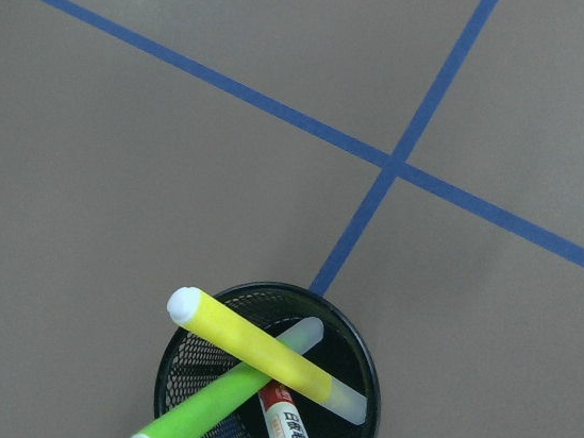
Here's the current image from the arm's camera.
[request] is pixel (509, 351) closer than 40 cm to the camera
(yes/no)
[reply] Yes.
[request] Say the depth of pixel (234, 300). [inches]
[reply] 8.4 in.
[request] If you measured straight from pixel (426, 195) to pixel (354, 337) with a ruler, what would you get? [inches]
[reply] 5.2 in.
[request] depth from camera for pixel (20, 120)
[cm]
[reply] 37.1 cm.
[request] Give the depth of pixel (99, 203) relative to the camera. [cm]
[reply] 33.8 cm.
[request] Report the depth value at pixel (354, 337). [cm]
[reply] 19.6 cm.
